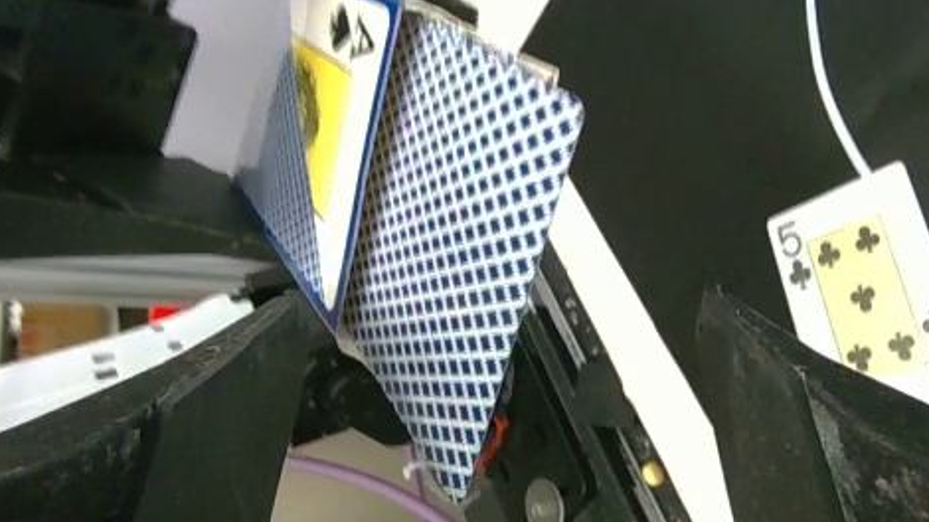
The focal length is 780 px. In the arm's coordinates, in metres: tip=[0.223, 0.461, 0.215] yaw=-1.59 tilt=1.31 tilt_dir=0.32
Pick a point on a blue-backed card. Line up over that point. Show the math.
Blue-backed card: at (459, 228)
Where the gripper would land: (501, 312)
Error right in the image ~ 0.020 m (measured parallel to the ground, though from here the point appears left of the landing spot)
Error up in the image ~ 0.009 m
Image right, in the arm's axes = (cos(yaw), sin(yaw)) = (cos(-1.59), sin(-1.59)) = (-0.019, -1.000)
Image up, in the arm's axes = (-sin(yaw), cos(yaw)) = (1.000, -0.019)
Move = error right * image right + error up * image up = 0.020 * (-0.019, -1.000) + 0.009 * (1.000, -0.019) = (0.009, -0.020) m
Target = tip + move = (0.223, 0.461) + (0.009, -0.020) = (0.232, 0.441) m
Distance to move = sqrt(0.009**2 + (-0.020)**2) = 0.022 m
Lined up before moving (within 0.02 m)? 0.022 >= 0.02, so no
